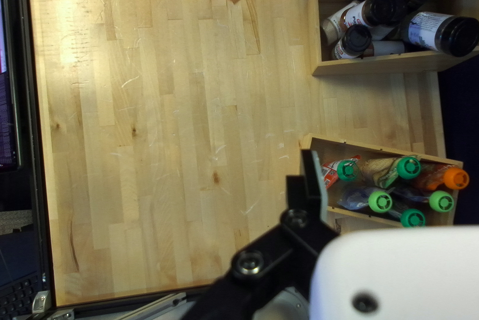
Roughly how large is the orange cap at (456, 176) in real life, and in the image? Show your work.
Physical span ≈ 3.2 cm
Edges: (456, 167), (456, 189)
Apparent span = 189 - 167 = 22 px
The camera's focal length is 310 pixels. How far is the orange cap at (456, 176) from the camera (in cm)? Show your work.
Depth = focal length * physical span / apparent span = 310 * 3.2 / 22 = 45.1 cm
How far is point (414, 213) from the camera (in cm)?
52.6
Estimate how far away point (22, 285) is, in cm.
56.1
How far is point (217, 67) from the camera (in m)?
0.594
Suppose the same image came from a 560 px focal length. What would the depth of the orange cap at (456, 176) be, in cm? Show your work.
Depth = focal length * physical span / apparent span = 560 * 3.2 / 22 = 81.5 cm
